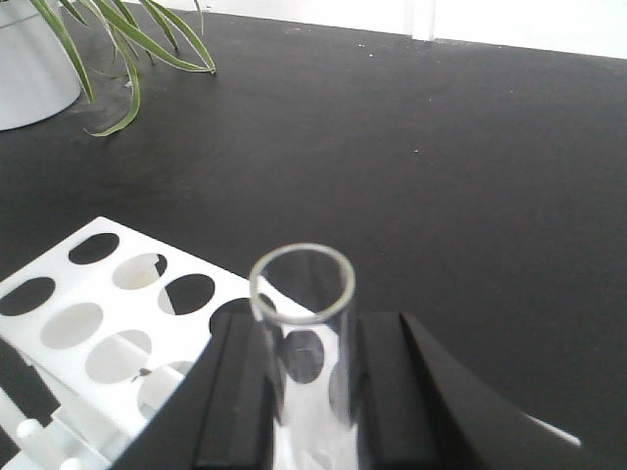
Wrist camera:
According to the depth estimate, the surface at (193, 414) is 0.08 meters from the camera.
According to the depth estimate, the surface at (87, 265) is 0.23 meters from the camera.
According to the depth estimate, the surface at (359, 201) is 0.41 meters from the camera.
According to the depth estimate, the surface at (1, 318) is 0.21 meters from the camera.
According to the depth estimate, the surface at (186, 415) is 0.08 meters from the camera.
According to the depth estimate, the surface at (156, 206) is 0.43 meters from the camera.
